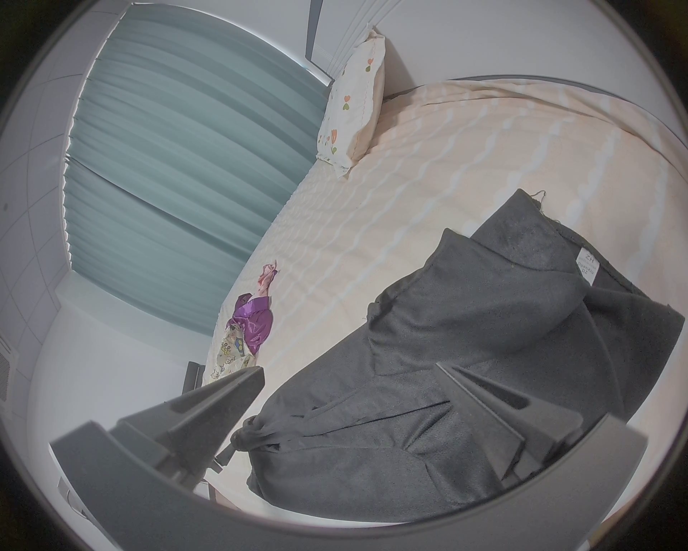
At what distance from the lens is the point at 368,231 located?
317mm

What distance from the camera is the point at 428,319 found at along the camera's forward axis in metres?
0.17

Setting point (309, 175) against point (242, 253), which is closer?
point (309, 175)

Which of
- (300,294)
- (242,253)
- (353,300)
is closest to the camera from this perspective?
(353,300)

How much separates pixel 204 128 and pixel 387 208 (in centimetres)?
159.2

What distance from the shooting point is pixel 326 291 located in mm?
340

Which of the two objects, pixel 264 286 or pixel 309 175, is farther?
pixel 309 175

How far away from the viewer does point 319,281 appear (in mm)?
371

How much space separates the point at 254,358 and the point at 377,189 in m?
0.53

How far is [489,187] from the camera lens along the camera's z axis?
0.571 feet

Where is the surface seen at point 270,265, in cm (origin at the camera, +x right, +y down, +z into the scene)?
(-27.2, -3.7, 66.8)

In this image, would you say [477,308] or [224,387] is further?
[477,308]

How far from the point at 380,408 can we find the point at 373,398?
1.3 cm

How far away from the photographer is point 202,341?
2.17m

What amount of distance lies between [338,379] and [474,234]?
0.771ft

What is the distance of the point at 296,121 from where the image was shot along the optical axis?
1.11 metres

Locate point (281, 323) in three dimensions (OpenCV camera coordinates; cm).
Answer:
(-14.8, 11.6, 43.0)

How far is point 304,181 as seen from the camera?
3.175ft

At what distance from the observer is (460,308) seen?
15.3cm

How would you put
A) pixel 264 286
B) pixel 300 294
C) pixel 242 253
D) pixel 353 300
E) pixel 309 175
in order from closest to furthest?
1. pixel 353 300
2. pixel 300 294
3. pixel 264 286
4. pixel 309 175
5. pixel 242 253

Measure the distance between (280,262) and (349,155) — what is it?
0.41 metres

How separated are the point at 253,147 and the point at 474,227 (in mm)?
1559

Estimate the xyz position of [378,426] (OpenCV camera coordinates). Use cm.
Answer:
(3.5, 14.8, 15.1)
